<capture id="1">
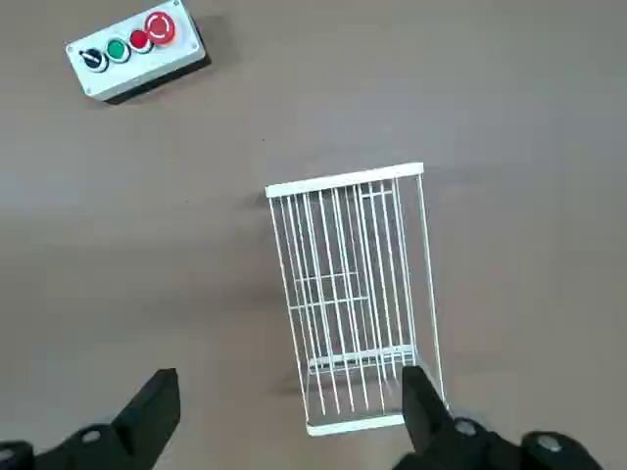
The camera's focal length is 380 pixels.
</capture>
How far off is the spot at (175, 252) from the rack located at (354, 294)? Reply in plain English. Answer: Around 29.8 cm, point to point.
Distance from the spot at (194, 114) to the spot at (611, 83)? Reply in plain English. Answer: Close to 63.0 cm.
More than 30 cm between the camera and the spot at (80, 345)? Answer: Yes
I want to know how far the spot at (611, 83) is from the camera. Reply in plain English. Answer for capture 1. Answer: It's roughly 56.7 cm from the lens.
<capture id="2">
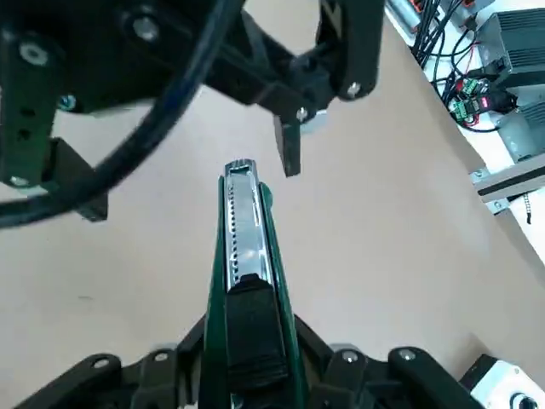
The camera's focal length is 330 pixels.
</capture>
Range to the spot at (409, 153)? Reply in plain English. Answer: Close to 56.9 cm.
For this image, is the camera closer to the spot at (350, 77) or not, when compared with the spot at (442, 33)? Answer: Yes
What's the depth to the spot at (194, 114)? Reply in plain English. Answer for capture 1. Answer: The depth is 57.7 cm.
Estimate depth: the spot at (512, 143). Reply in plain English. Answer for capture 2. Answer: Roughly 58.1 cm.
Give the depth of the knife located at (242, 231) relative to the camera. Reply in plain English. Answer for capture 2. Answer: Close to 13.7 cm.
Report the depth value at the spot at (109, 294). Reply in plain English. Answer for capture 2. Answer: Around 51.4 cm.
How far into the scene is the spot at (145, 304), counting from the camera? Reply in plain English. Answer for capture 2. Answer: Roughly 51.2 cm.
